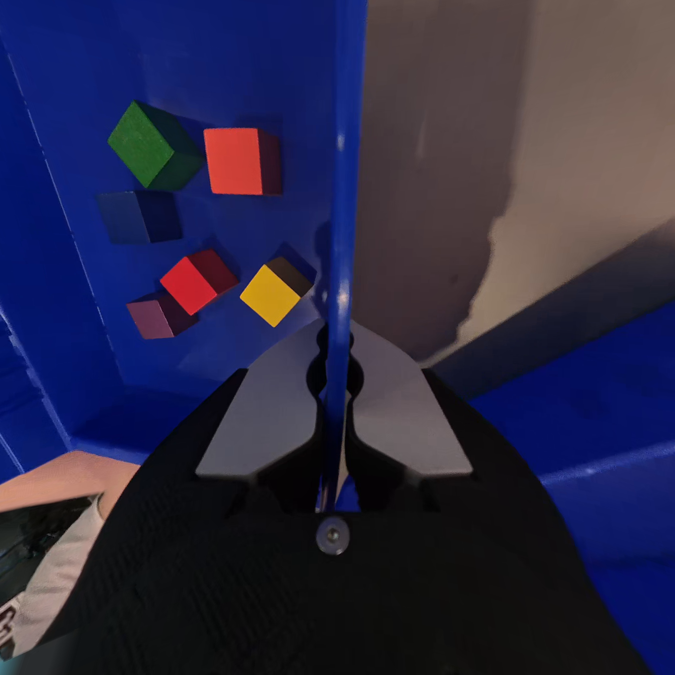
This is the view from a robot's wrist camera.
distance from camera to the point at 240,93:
5.1 in.
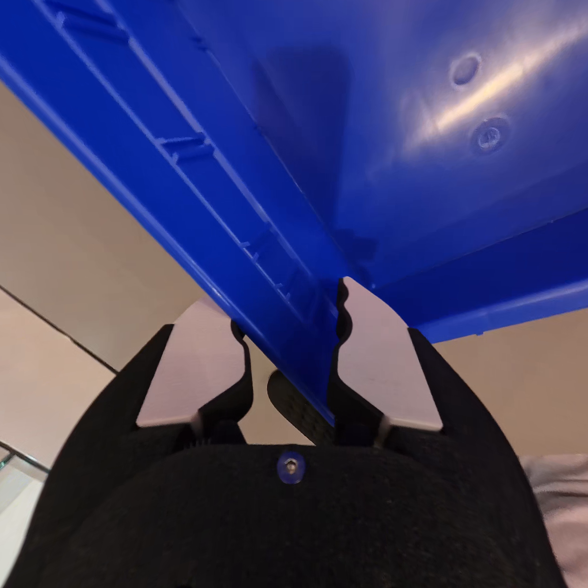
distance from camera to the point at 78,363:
82.2 in.
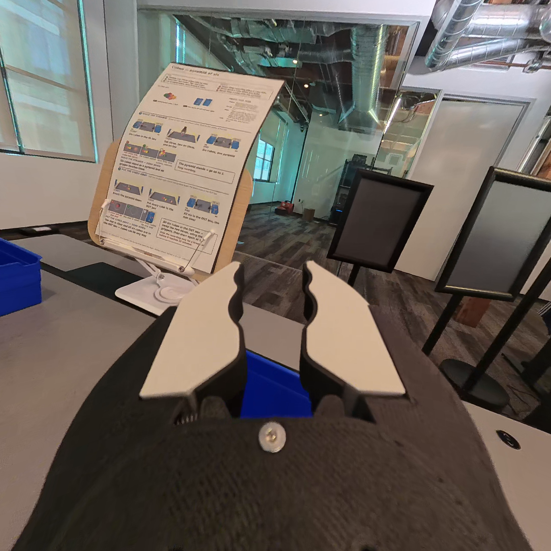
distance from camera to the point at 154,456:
1.9 in.
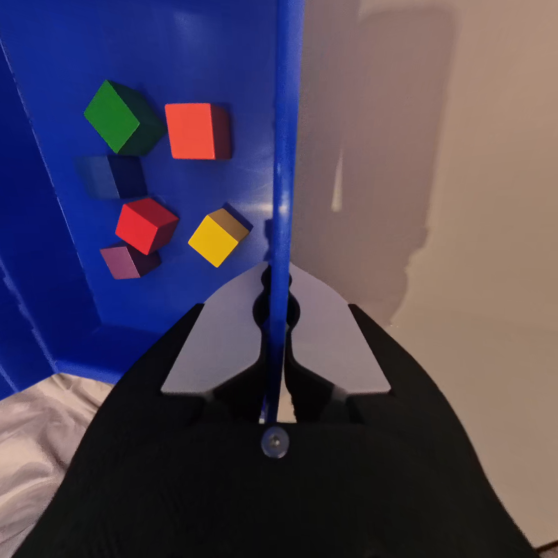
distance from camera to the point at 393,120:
4.8 in.
